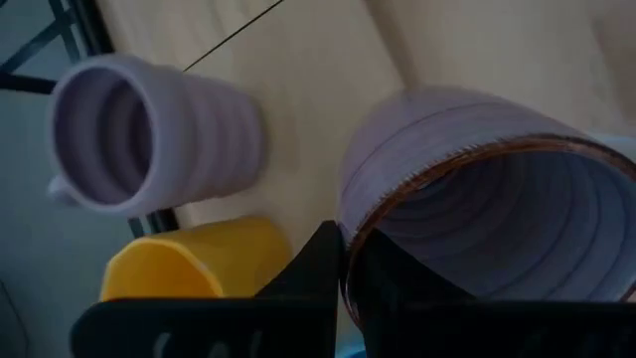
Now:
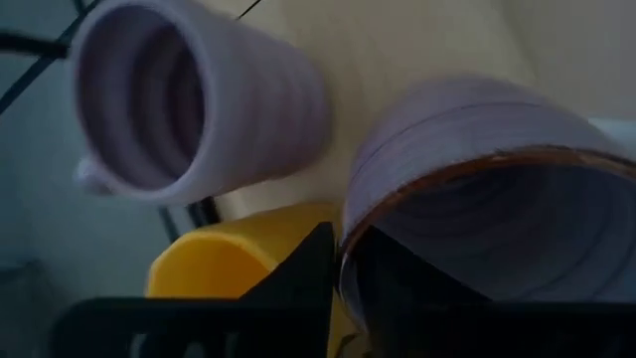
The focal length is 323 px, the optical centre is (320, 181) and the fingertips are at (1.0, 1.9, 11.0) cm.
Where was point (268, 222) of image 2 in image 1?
[214, 233]
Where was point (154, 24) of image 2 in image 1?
[111, 81]
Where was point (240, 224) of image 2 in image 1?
[190, 233]
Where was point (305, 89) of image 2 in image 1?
[243, 122]
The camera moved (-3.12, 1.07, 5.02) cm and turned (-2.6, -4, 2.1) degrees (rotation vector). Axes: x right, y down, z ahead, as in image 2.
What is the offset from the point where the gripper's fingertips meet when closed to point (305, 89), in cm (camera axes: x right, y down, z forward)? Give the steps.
In image 1: (243, 122)
Lens distortion: small
With the camera's turn undone = (243, 122) rotated by (2.6, 4, -2.1) degrees = (264, 110)
Disparity in x = 264 - 305 = -41 px
Pixels from centre = 264 - 320 = -56 px
Depth = (focal length * move right - pixels from centre * move ahead) / disparity = (323 * (-3.12) - (-56) * 5.02) / (-41) = (-1007.76 - (-281.12)) / (-41) = -726.64 / (-41) = 17.7 cm
Right of the camera = (x - centre x) * depth / focal length = (305 - 320) * 17.7 / 323 = -0.8 cm
Down from the camera = (y - centre y) * depth / focal length = (89 - 181) * 17.7 / 323 = -5.0 cm
Offset = (right, down, depth) - fingertips = (-0.8, -5.0, 17.7) - (1.0, 1.9, 11.0) = (-1.8, -6.9, 6.7) cm
Would the fingertips close on that exact spot? no
